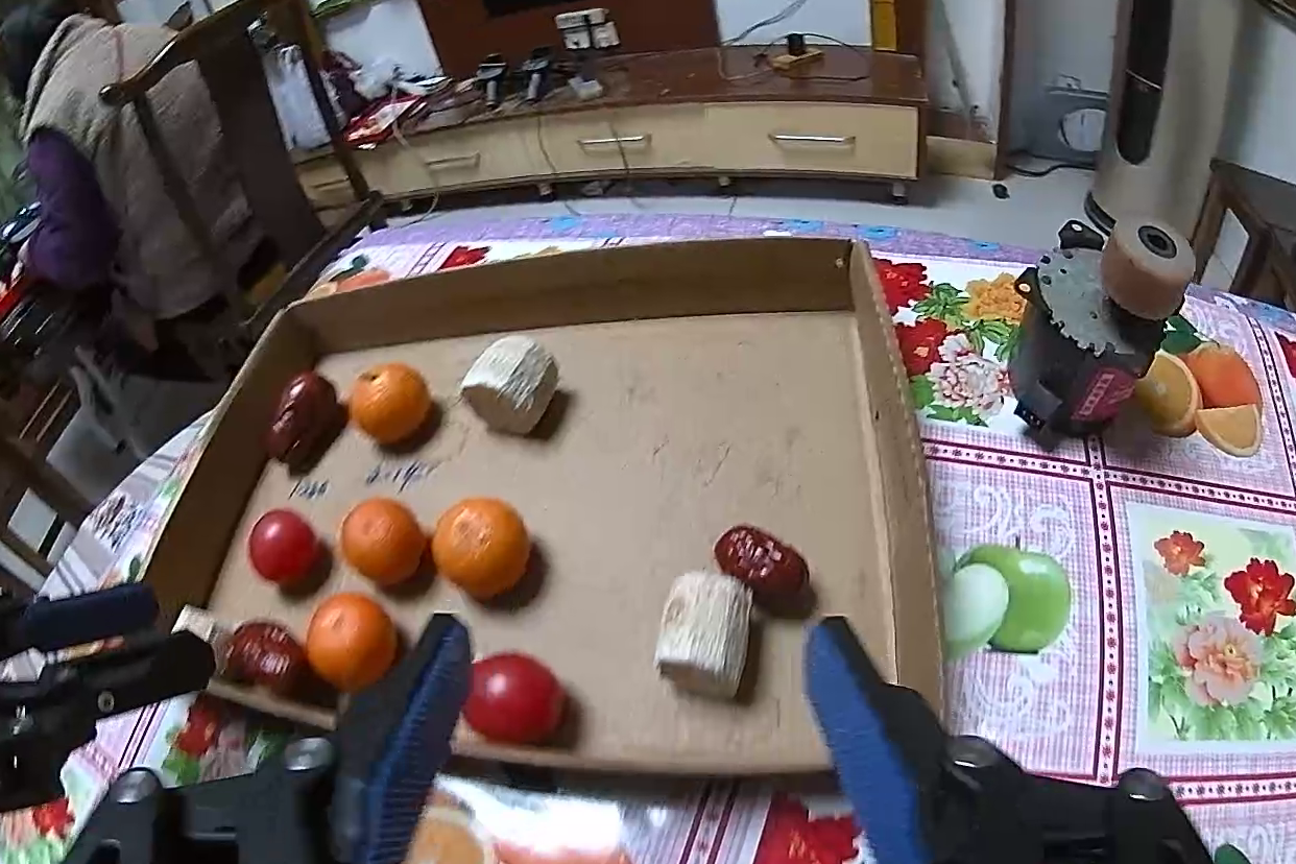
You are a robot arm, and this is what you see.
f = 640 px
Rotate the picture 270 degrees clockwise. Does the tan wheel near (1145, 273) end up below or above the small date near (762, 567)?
Above.
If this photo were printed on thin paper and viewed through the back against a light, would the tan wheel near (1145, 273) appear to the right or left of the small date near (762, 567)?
Left.
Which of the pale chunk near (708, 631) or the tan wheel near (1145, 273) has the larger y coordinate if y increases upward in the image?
The tan wheel.
